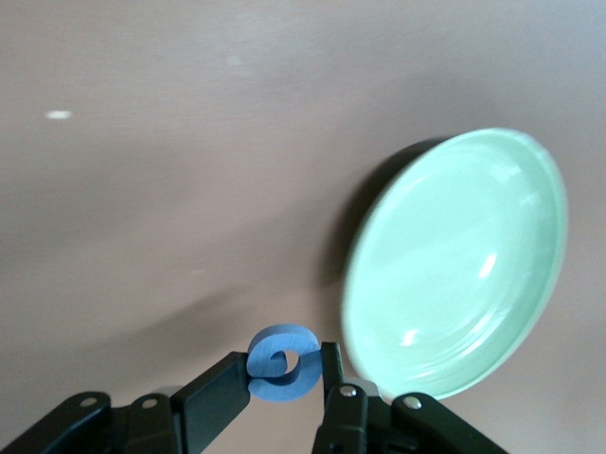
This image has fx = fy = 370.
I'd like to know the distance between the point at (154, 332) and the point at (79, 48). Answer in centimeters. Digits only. 14.2
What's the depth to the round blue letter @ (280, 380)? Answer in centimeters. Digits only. 14.8
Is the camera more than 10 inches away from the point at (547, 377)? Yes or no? yes
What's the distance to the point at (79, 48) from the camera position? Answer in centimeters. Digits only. 15.5
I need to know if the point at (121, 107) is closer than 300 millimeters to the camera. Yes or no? yes
